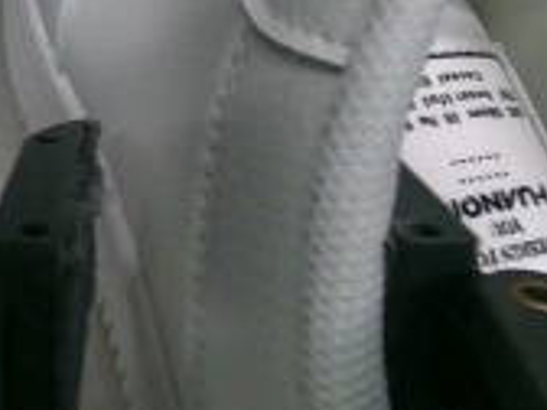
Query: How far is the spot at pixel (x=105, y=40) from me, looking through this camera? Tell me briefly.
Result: Close to 127 millimetres.
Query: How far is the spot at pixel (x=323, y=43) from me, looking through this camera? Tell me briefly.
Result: Close to 85 millimetres.
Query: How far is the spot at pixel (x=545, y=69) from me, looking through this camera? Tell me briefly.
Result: Close to 134 millimetres.
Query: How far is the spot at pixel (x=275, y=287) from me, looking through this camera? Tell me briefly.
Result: Close to 77 millimetres.
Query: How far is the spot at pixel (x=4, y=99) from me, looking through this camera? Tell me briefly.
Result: Close to 162 millimetres.
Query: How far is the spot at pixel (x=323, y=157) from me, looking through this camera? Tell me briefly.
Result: Close to 74 millimetres.
